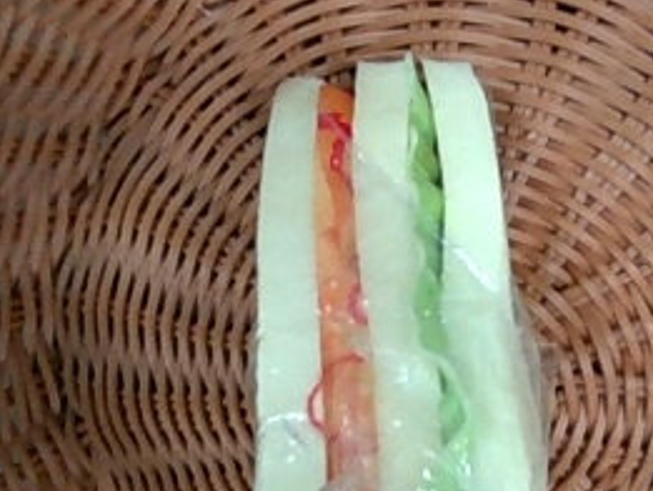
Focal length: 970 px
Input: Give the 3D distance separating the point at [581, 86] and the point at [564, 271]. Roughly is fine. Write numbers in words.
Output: five centimetres
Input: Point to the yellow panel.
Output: no yellow panel in view
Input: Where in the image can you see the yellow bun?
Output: not visible
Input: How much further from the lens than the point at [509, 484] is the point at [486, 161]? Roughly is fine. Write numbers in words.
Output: three centimetres
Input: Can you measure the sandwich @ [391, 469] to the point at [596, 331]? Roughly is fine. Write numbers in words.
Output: nine centimetres
